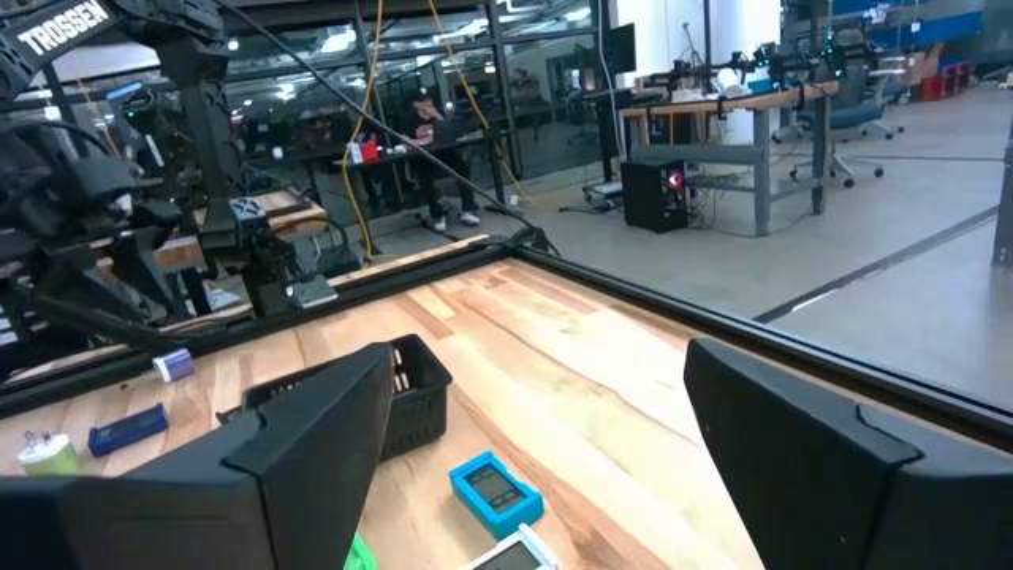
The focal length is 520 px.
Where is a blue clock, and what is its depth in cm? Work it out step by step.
Location: (504, 504)
Opposite edges: (475, 514), (513, 476)
Span in pixels = √((513 − 475)² + (514 − 476)²) = 54 px
Real span ≈ 3.5 cm
Depth = focal length × real span / span in pixels = 520 × 3.5 / 54 = 33.7 cm
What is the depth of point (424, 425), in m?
0.402
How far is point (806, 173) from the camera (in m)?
3.602
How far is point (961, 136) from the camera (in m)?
4.341
